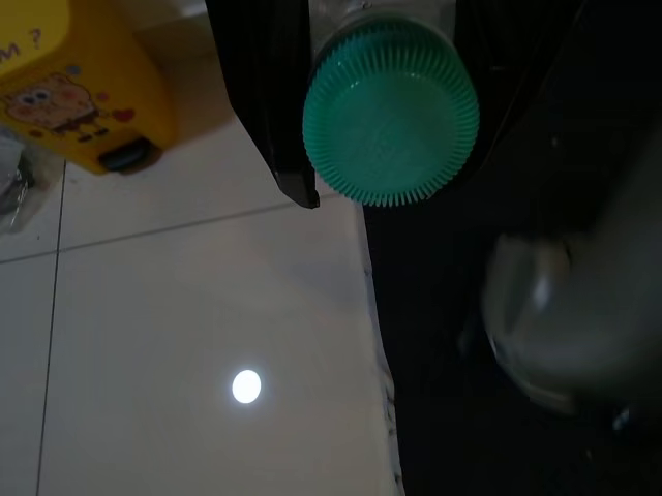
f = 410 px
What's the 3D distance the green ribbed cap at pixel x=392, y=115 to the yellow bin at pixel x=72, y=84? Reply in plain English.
Straight-line distance, the green ribbed cap at pixel x=392, y=115 to the yellow bin at pixel x=72, y=84: 0.550 m.
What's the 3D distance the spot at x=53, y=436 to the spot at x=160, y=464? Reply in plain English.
Straight-line distance, the spot at x=53, y=436 to the spot at x=160, y=464: 0.181 m.
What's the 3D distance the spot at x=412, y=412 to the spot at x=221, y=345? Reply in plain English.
Straight-line distance, the spot at x=412, y=412 to the spot at x=221, y=345: 0.267 m.
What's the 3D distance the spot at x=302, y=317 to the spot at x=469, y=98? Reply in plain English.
Straight-line distance, the spot at x=302, y=317 to the spot at x=469, y=98: 0.491 m.
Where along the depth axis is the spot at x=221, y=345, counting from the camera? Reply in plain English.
Looking through the camera, the spot at x=221, y=345 is about 0.564 m away.
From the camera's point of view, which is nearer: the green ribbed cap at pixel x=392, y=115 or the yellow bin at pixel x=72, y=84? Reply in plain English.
Of the green ribbed cap at pixel x=392, y=115 and the yellow bin at pixel x=72, y=84, nearest the camera position is the green ribbed cap.
